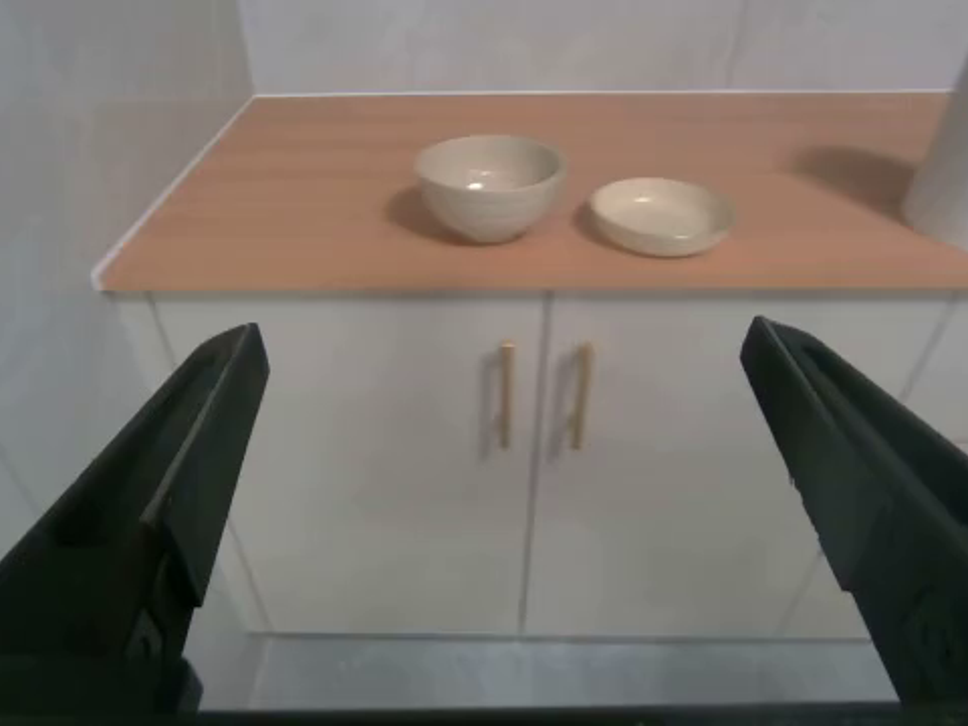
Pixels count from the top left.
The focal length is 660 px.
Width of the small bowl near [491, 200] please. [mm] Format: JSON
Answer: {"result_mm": 119}
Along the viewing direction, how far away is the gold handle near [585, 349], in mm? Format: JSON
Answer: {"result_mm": 633}
